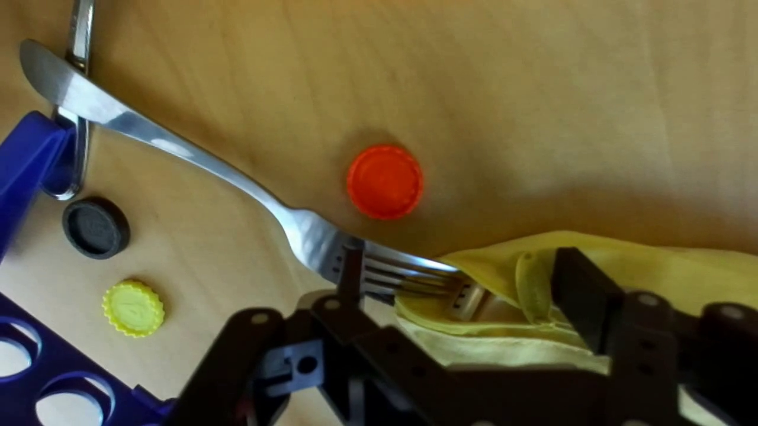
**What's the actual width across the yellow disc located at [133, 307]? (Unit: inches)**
Maybe 1.3 inches.

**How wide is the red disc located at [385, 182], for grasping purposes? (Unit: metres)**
Best guess: 0.032 metres.

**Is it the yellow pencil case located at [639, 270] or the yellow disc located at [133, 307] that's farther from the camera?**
The yellow disc is further.

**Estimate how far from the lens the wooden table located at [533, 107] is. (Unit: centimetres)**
Close to 16.4 centimetres.

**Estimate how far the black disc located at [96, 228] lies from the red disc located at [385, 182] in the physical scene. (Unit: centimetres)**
~14.8 centimetres

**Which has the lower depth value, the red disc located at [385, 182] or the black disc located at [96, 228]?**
the red disc

